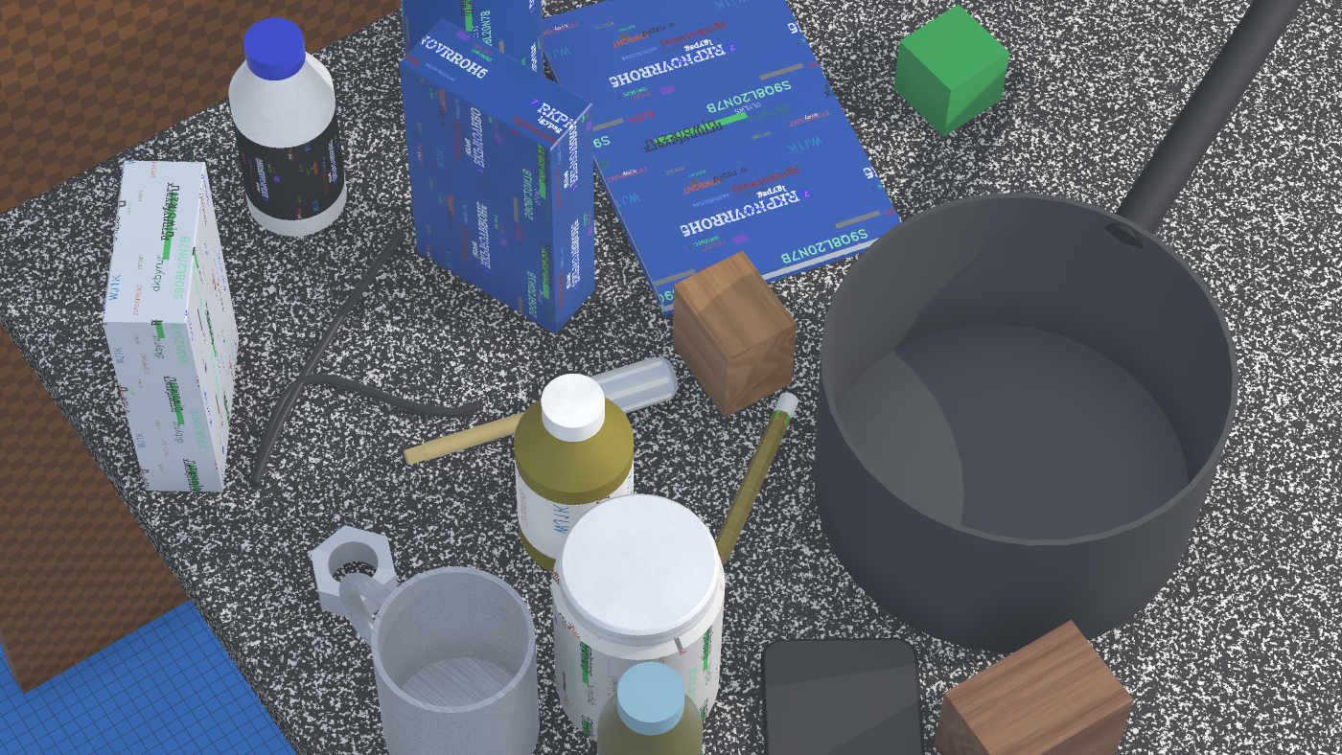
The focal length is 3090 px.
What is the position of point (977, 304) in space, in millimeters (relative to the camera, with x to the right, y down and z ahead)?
(159, -38, 1604)

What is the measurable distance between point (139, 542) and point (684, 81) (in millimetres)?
867

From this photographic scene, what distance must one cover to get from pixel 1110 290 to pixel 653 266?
0.241m

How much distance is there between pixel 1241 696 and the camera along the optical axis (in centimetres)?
151.3

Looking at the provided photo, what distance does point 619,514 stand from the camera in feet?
4.659

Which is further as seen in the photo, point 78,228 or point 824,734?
point 78,228

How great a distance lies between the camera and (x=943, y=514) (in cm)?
156.0

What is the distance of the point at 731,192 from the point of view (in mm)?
1655

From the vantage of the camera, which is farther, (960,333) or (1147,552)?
(960,333)

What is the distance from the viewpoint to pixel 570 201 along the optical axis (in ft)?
5.042

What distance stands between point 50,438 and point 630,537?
0.907 metres

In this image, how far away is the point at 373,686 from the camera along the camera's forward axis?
1508mm

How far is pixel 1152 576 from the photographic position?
1.505m

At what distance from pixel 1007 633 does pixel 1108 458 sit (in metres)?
0.127

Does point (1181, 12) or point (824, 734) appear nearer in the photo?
point (824, 734)

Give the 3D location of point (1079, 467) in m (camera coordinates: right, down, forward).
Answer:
(0.209, 0.046, 1.576)

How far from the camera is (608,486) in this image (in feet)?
4.845
